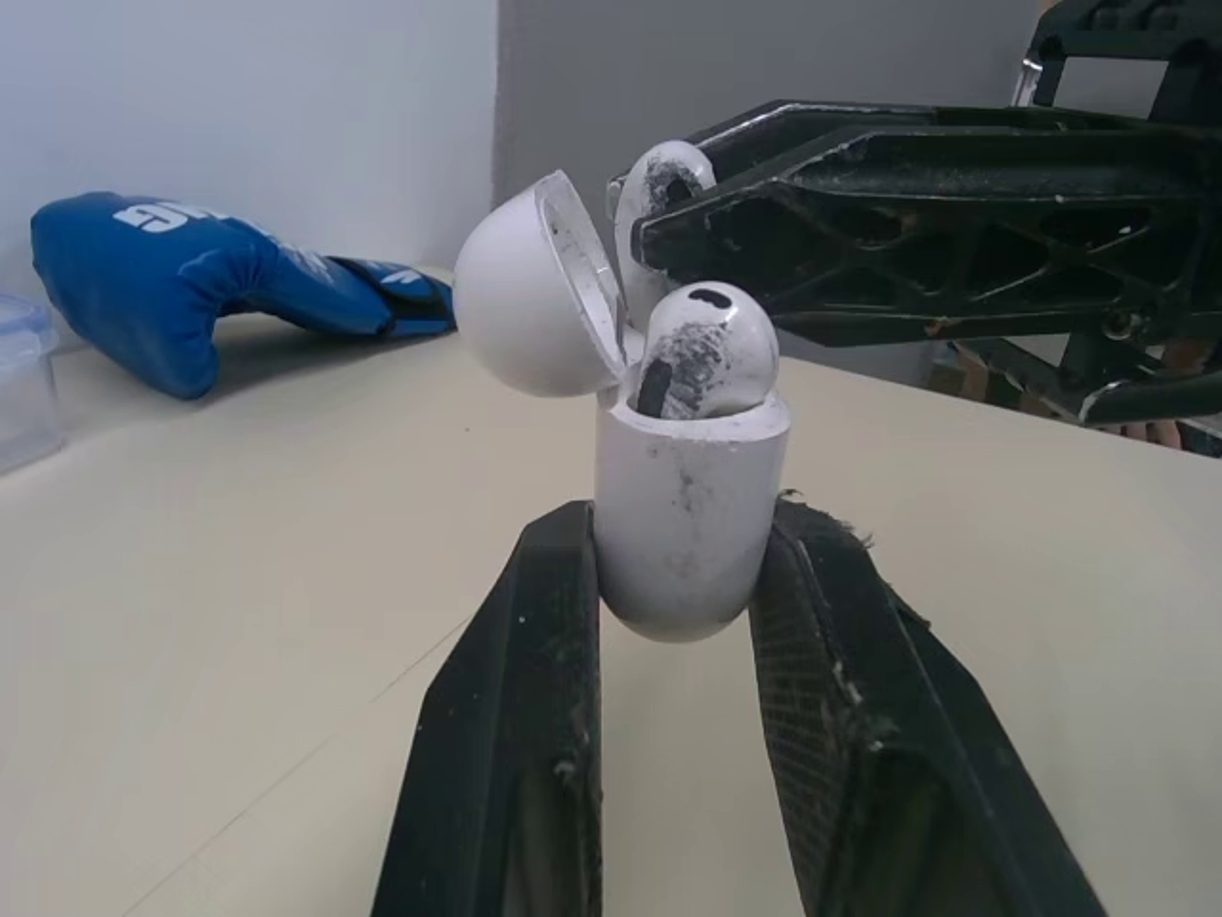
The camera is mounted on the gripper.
Q: Give a pixel on any lid, and its distance along the optical axis in cm.
A: (535,289), 7.4 centimeters
Q: Give the pixel coordinates of an earbud case.
A: (692,499)
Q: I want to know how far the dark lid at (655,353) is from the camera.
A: I'd need a view that shows the dark lid, and this one doesn't.
